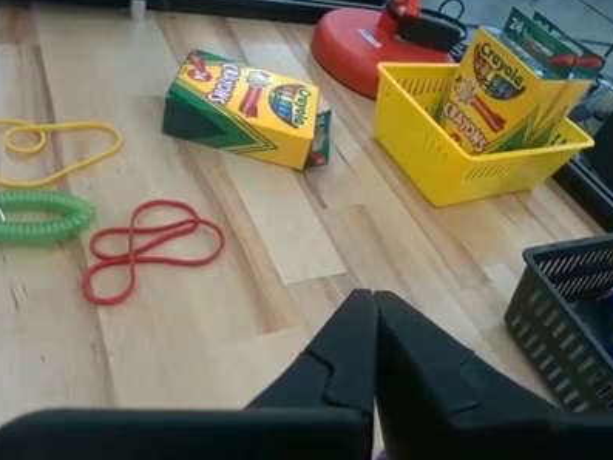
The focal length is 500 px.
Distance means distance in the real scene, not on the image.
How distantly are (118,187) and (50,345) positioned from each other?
103mm

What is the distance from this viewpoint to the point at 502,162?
333 mm

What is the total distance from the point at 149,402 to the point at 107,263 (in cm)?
7.5

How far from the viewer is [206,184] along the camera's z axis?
312 mm

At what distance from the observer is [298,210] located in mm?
320

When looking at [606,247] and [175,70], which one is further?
[175,70]

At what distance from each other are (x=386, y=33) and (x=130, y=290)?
0.368 metres

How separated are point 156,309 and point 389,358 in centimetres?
18.2

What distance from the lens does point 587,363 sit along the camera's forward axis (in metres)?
0.239

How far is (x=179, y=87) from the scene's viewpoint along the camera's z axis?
0.326 meters

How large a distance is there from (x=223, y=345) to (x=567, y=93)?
296 millimetres

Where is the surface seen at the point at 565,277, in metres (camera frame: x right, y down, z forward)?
(0.161, 0.029, 0.301)

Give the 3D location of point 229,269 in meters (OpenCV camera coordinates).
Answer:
(-0.041, 0.021, 0.272)

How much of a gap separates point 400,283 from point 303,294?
0.064 metres

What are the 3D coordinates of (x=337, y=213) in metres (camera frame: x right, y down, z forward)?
(0.021, -0.011, 0.328)

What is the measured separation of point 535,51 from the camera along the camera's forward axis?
345mm

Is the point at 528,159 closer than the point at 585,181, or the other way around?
the point at 528,159

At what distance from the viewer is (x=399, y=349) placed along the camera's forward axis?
7.8 centimetres

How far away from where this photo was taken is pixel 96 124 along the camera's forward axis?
32.0 cm

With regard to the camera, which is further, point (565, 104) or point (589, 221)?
point (589, 221)

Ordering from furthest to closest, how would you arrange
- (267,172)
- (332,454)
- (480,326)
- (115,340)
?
1. (267,172)
2. (480,326)
3. (115,340)
4. (332,454)

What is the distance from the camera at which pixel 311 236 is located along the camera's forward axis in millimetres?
306

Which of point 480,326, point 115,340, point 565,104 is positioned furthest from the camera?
point 565,104
